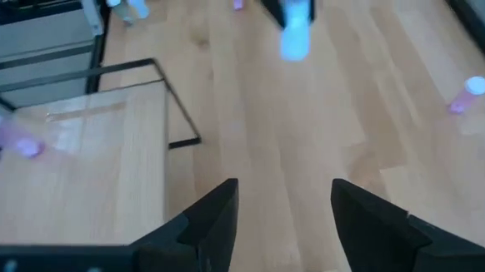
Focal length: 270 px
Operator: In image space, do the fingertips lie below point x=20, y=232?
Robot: no
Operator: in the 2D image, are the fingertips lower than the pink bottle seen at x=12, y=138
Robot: yes
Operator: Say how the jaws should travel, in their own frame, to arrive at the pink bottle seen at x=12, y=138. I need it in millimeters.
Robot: 265mm to the left, 32mm down and 165mm forward
